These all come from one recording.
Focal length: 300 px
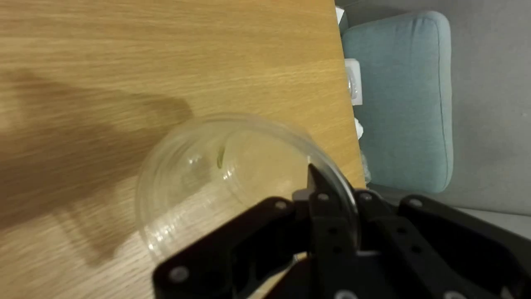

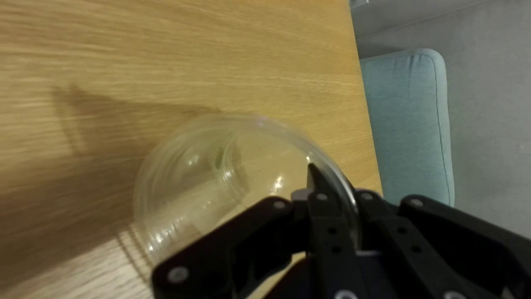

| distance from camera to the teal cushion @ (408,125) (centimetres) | 83.0 |
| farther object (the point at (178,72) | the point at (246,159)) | point at (246,159) |
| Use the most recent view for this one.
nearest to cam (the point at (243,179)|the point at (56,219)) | point at (56,219) |
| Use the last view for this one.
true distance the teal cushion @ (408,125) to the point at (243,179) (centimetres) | 74.0 |
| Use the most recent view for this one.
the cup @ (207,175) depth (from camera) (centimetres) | 19.0 |
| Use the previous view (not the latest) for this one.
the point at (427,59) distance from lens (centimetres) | 76.6 |
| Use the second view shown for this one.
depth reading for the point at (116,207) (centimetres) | 14.2 |
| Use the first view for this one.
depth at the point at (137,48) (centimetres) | 18.4 |
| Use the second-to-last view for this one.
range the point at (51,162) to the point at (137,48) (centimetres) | 8.1 |
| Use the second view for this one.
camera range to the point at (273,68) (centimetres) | 24.5 |
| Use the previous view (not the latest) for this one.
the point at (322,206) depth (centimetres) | 11.9 |
